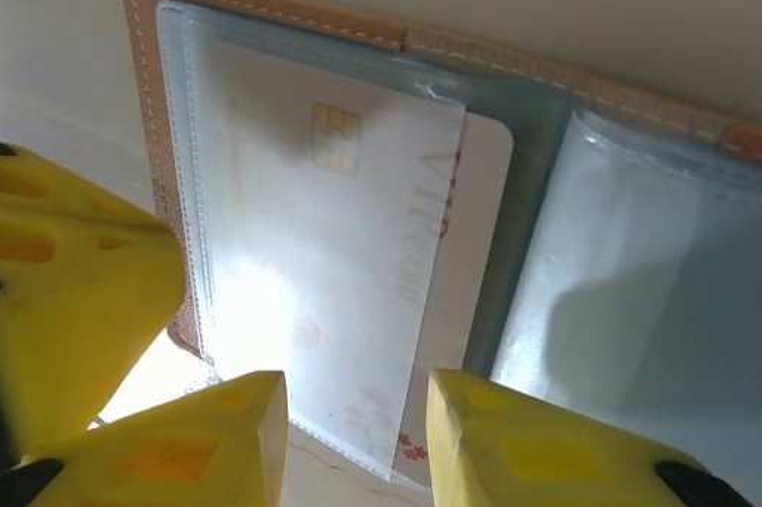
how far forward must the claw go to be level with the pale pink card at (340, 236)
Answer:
About 0.021 metres, forward only.
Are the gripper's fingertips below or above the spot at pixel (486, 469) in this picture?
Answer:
The gripper's fingertips appear above the spot at pixel (486, 469) in the picture.
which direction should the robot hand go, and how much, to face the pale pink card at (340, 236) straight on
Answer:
Shift it 0.003 metres left and 0.018 metres up.
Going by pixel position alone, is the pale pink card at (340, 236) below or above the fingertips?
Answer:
In the camera image, the pale pink card at (340, 236) is above the fingertips.
